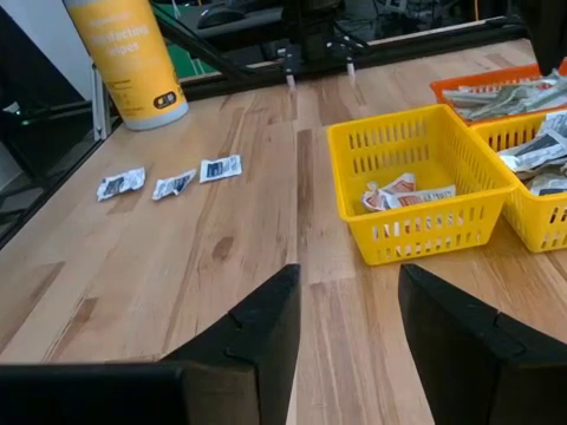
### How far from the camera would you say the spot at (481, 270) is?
approximately 0.253 m

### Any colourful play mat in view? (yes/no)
no

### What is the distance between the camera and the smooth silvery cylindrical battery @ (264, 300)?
This photo doesn't show any smooth silvery cylindrical battery.

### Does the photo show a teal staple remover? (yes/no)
no

